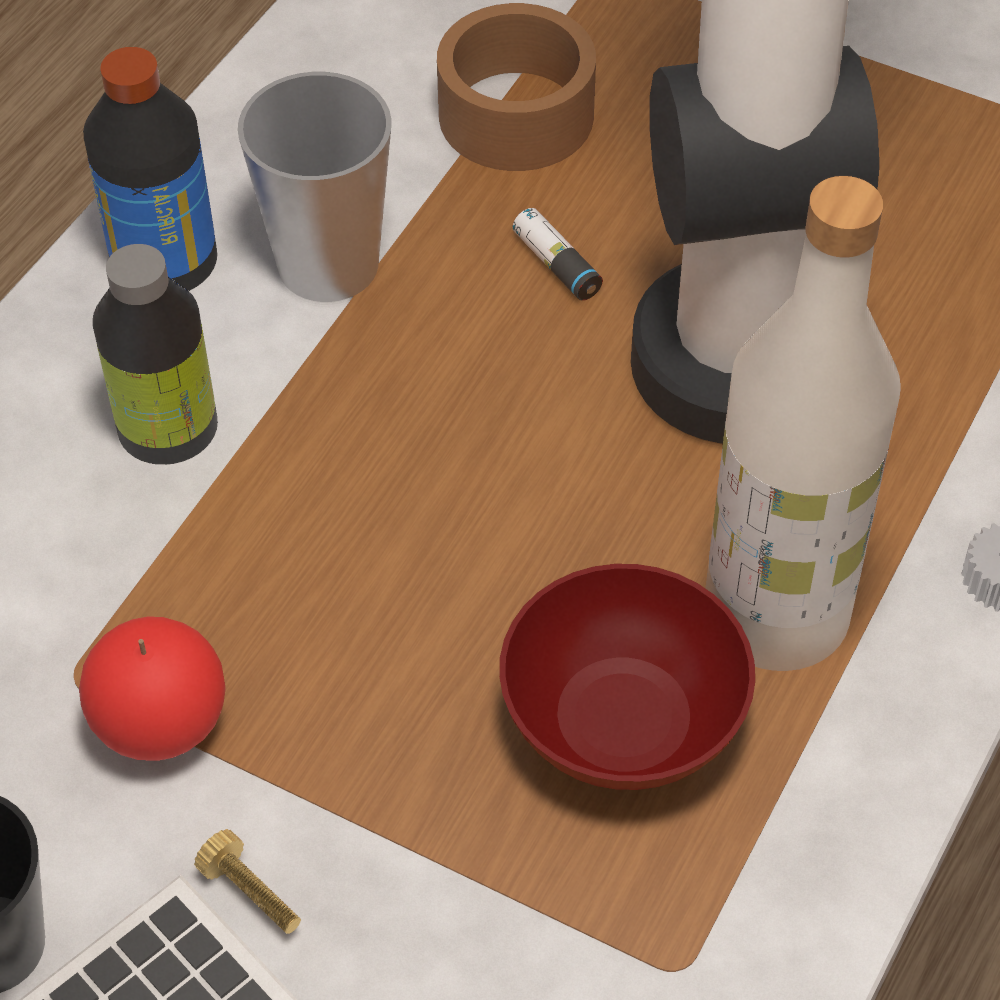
how far away is the battery located at 557,254 from the camera in this shot
Answer:
Around 1.29 meters.
Say the depth of pixel 939,418.
Answer:
Around 1.24 meters.
Is the gap between the camera and the bottle located at 150,168 smaller than 3 meters? Write 1 for yes and 0 for no.
Answer:
1
